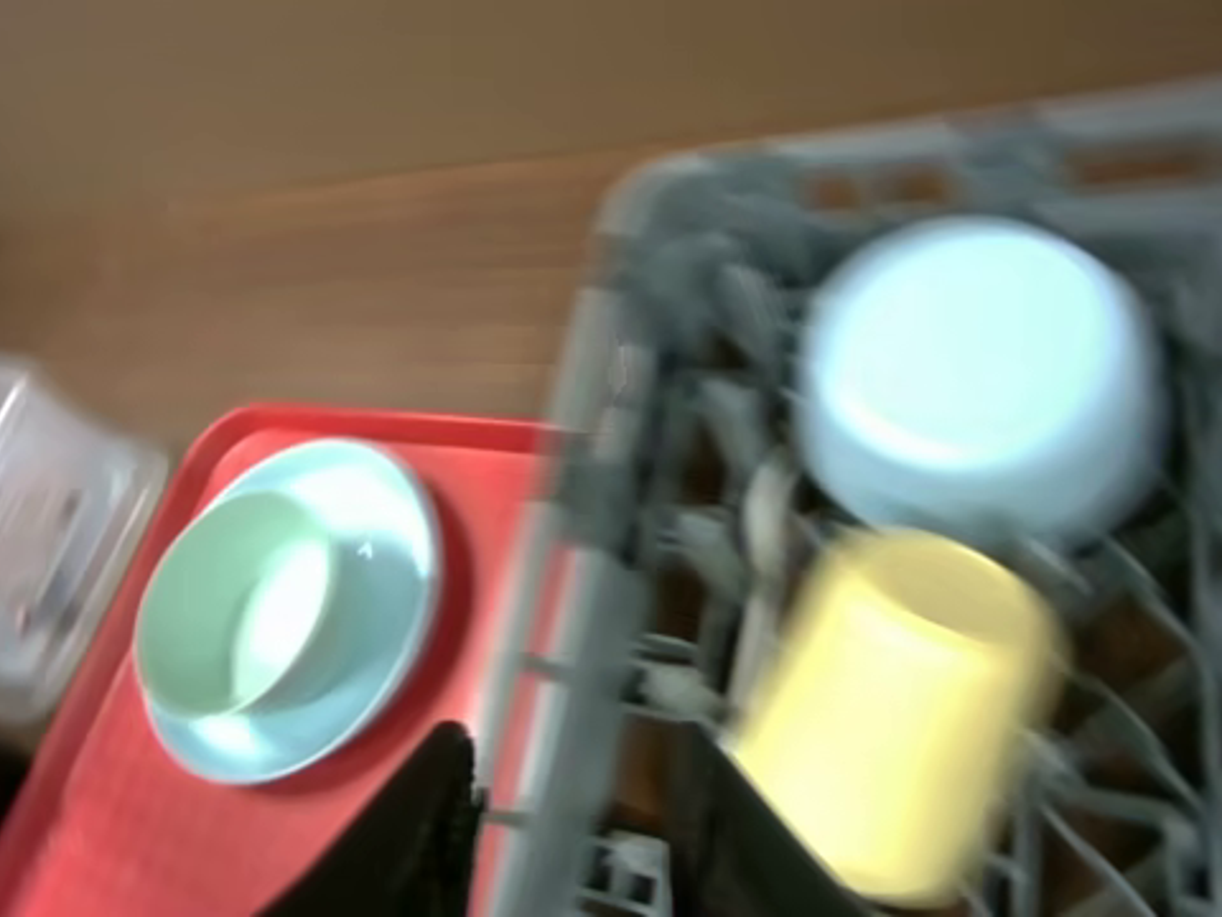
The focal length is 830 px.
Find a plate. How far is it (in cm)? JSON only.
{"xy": [352, 482], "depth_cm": 46.1}
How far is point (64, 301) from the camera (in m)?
0.716
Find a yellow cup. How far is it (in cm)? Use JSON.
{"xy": [907, 689], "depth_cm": 20.7}
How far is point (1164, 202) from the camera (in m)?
0.304
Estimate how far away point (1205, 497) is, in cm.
27.9
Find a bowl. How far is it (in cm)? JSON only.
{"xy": [232, 635], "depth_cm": 44.9}
